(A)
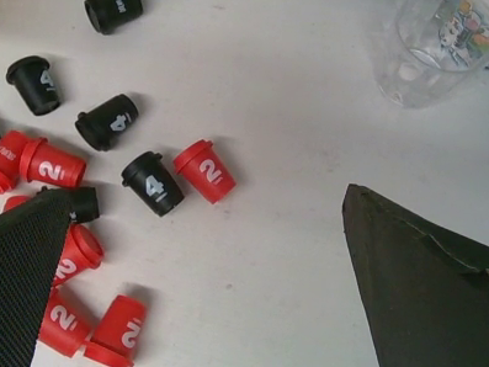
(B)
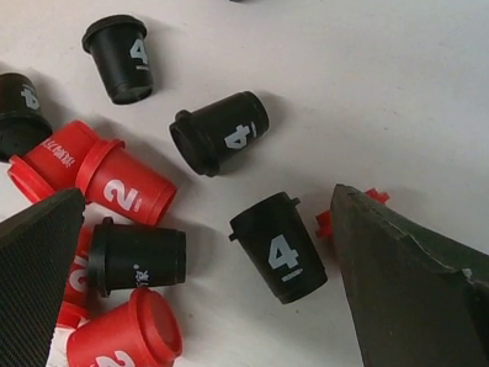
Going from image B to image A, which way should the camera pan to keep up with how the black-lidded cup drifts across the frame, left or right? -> left
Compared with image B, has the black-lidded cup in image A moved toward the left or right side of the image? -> left
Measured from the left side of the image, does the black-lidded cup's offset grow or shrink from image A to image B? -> grow
